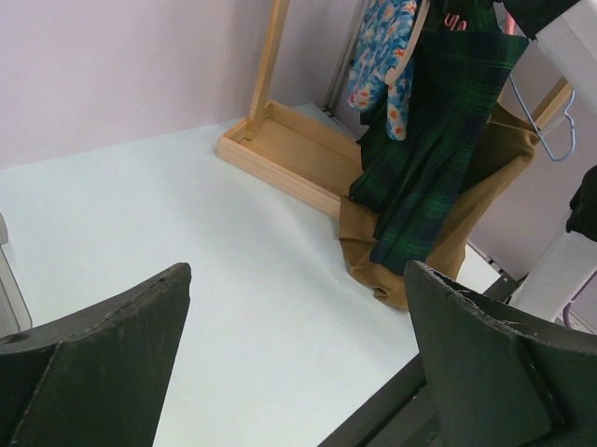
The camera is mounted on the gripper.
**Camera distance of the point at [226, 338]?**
56.5 centimetres

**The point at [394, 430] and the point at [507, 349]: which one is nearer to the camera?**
the point at [507, 349]

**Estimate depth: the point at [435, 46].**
54.6 centimetres

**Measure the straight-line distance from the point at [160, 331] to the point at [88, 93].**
70.2 centimetres

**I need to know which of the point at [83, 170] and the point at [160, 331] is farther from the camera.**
the point at [83, 170]

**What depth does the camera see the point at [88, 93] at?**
66.2 centimetres

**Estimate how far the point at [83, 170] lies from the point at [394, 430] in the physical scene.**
72.4 centimetres

